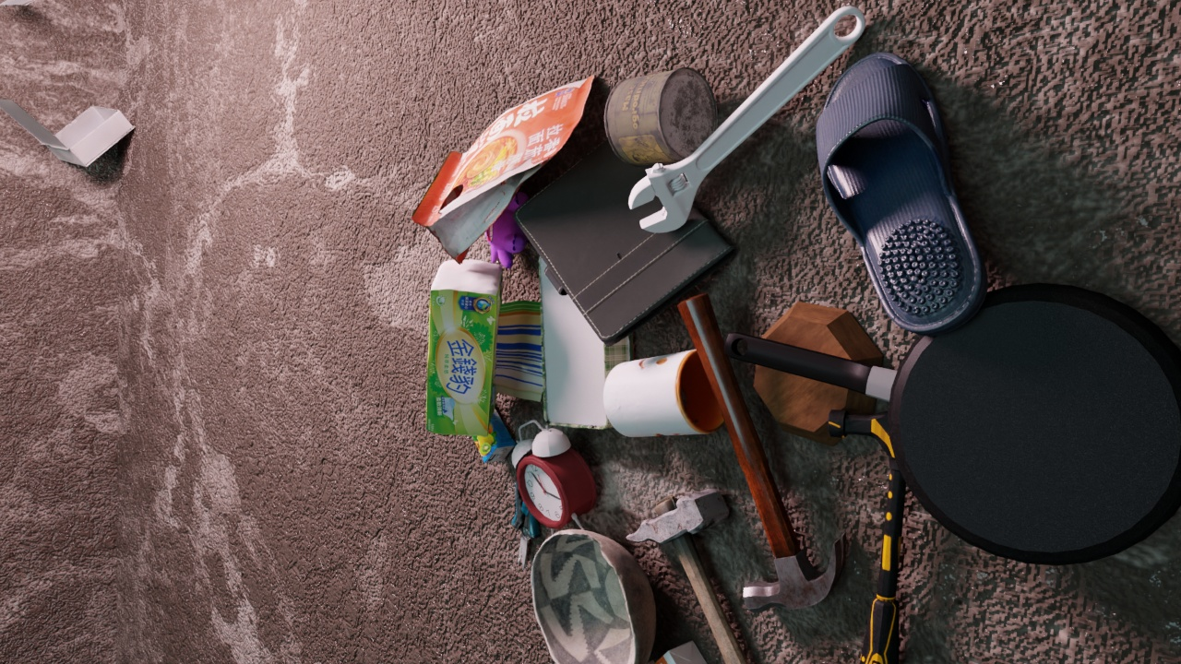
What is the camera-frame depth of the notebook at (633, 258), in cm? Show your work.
Opposite edges: (565, 172), (669, 301)
True size across the line of sight ≈ 17.4 cm
Apparent size = √((669 - 565)² + (301 - 172)²) = 166 px
Focal length ≈ 850 px
Depth = focal length · true size / apparent size = 850 · 17.4 / 166 = 89.1 cm
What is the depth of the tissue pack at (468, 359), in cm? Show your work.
Opposite edges: (468, 260), (459, 436)
True size across the line of sight ≈ 21.3 cm
Apparent size = √((468 - 459)² + (436 - 260)²) = 176 px
Depth = focal length · true size / apparent size = 850 · 21.3 / 176 = 102.9 cm
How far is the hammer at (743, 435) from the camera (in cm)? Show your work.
Opposite edges: (705, 294), (775, 605)
True size across the line of sight ≈ 29.5 cm
Apparent size = √((775 - 705)² + (605 - 294)²) = 319 px
Depth = focal length · true size / apparent size = 850 · 29.5 / 319 = 78.6 cm
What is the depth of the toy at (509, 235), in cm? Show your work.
Opposite edges: (522, 192), (504, 268)
True size across the line of sight ≈ 9.7 cm
Apparent size = √((522 - 504)² + (268 - 192)²) = 78 px
Depth = focal length · true size / apparent size = 850 · 9.7 / 78 = 105.7 cm
